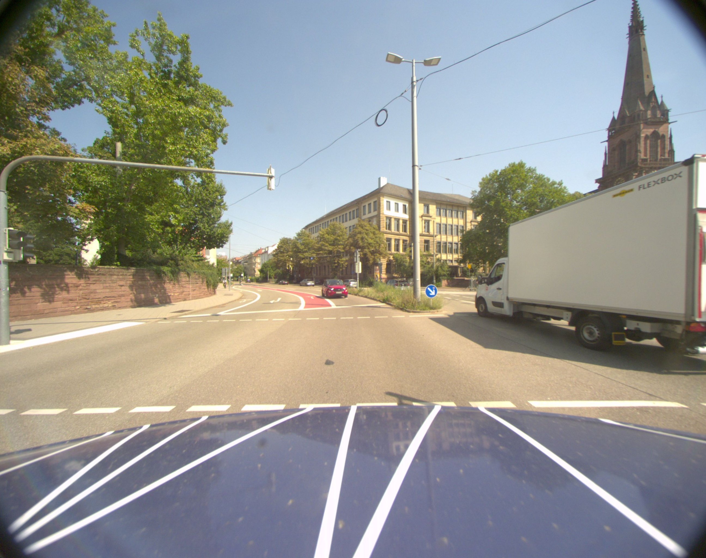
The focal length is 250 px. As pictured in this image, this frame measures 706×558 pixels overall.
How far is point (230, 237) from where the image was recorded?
3168 cm

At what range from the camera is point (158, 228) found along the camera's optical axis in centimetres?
1497

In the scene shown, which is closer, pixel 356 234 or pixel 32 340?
pixel 32 340

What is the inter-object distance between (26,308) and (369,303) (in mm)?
16094

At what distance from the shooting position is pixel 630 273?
14.3 feet

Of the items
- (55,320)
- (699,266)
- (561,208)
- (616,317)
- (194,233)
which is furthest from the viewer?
(561,208)

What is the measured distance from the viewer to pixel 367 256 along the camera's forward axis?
42513mm

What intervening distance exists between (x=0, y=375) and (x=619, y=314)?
1200 centimetres

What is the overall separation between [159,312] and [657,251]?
60.3ft

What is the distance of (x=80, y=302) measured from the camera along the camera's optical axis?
39.1 ft

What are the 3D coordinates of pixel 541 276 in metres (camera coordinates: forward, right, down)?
(6.46, 4.87, -0.14)

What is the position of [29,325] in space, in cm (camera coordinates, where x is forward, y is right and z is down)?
(991, -1299, 174)

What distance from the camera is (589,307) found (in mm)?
5107

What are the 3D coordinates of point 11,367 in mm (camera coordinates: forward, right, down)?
(5504, -7619, 1893)

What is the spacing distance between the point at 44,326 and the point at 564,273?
17.7 metres

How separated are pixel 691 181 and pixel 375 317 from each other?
8.92 m

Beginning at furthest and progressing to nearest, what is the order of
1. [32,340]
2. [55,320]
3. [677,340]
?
[55,320], [32,340], [677,340]

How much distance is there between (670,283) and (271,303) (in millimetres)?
18502

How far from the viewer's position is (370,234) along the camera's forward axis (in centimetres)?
4370

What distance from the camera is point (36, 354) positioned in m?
6.58

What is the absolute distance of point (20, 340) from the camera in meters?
7.77

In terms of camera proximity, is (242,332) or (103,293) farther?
(103,293)

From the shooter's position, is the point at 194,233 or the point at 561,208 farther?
the point at 561,208
